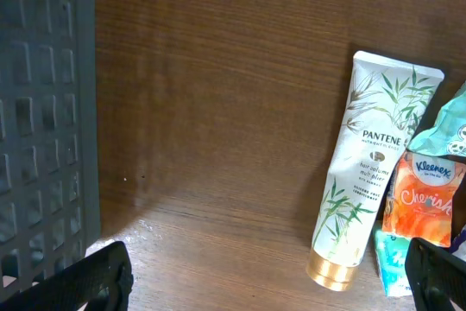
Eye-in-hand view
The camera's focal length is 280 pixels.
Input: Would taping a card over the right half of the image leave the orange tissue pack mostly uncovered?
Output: no
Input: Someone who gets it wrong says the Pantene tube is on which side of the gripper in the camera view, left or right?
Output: left
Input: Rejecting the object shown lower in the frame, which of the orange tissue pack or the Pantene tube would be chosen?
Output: the Pantene tube
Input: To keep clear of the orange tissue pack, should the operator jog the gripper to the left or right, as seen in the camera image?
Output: left
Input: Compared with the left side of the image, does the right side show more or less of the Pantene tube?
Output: more
